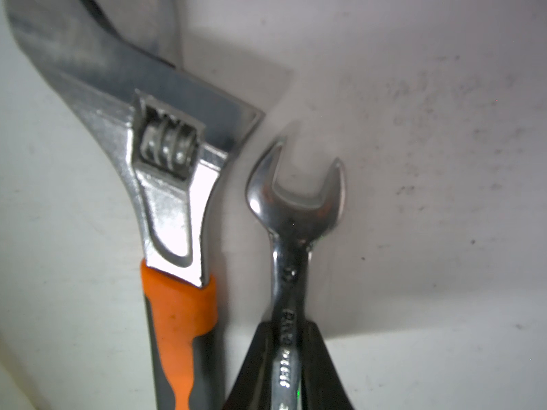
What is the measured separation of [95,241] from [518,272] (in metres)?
0.150

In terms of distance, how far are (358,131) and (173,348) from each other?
0.296ft

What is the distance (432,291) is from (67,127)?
130mm

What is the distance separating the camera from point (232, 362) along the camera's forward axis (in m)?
0.101

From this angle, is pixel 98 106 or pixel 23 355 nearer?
pixel 98 106

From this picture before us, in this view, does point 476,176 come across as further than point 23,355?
No

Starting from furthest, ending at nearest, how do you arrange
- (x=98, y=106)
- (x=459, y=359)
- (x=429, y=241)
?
(x=459, y=359) → (x=429, y=241) → (x=98, y=106)

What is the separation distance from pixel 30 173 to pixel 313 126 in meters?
0.086

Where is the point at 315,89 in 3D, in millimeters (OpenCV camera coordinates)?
(11, -29, 61)

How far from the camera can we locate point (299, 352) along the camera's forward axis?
8.6 centimetres

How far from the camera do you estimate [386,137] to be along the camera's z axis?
0.065 meters

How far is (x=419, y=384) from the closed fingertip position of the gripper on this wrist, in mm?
69

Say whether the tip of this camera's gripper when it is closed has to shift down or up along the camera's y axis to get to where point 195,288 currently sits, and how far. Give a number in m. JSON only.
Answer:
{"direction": "up", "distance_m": 0.025}

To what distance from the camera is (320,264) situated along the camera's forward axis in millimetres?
82

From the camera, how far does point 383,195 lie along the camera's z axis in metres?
0.072

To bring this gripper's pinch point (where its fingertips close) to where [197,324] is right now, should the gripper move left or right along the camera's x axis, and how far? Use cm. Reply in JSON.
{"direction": "left", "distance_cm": 2.9}

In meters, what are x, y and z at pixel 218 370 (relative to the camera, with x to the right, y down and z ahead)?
(-0.022, 0.061, 0.092)

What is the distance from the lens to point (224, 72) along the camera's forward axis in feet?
0.199

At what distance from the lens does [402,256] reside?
0.261 feet

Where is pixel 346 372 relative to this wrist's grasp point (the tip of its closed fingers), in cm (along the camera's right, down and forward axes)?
(2.9, 2.0, 0.7)

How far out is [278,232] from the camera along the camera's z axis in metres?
0.072

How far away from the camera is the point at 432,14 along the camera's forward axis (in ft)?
0.179

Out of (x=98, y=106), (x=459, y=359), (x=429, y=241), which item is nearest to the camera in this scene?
(x=98, y=106)

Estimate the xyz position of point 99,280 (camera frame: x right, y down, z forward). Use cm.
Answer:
(-6.4, 2.6, 8.7)

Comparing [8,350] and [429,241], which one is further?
[8,350]

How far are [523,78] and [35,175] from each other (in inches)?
5.59
